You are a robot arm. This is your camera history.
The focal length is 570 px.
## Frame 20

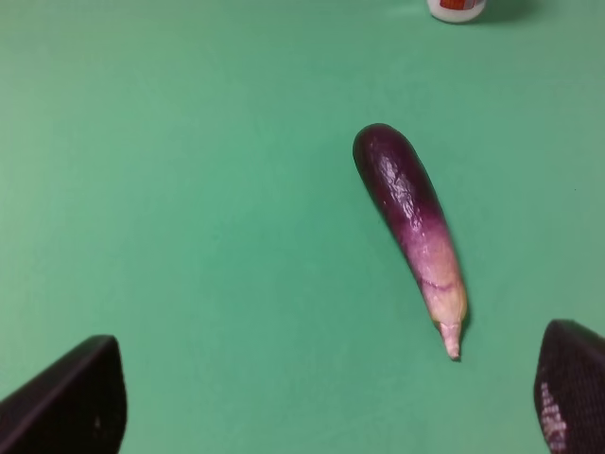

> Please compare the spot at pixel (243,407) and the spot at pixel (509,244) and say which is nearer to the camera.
The spot at pixel (243,407)
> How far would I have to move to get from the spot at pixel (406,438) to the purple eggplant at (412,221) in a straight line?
11.3 cm
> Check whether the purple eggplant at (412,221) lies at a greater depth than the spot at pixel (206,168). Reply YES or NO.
NO
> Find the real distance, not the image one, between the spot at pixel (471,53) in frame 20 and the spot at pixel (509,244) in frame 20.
17.7 cm
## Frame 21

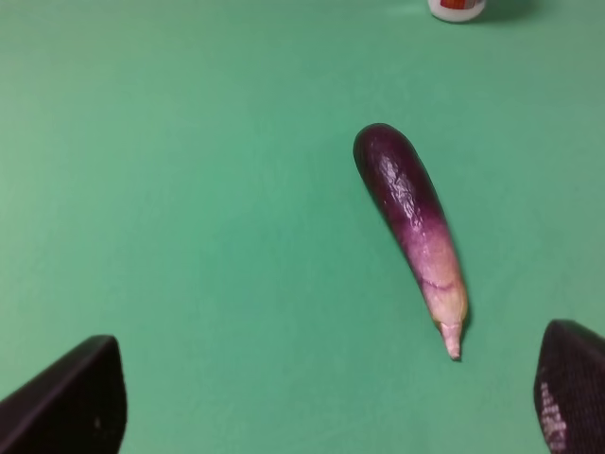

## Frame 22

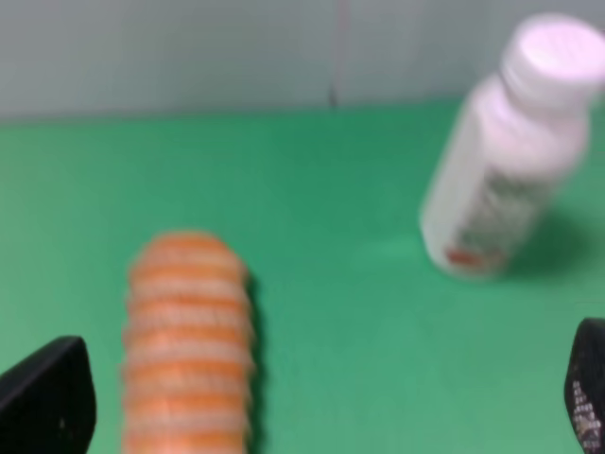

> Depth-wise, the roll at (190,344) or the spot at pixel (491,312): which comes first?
The roll at (190,344)
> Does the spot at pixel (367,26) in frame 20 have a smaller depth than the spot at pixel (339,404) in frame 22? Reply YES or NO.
NO
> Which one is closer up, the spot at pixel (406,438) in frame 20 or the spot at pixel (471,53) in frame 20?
The spot at pixel (406,438) in frame 20
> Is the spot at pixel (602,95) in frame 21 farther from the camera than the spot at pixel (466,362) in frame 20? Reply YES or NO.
YES
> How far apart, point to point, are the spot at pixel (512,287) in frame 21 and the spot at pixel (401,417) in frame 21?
10.3 cm
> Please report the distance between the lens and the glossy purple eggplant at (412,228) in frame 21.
32.0 cm
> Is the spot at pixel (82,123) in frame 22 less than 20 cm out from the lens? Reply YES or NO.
NO
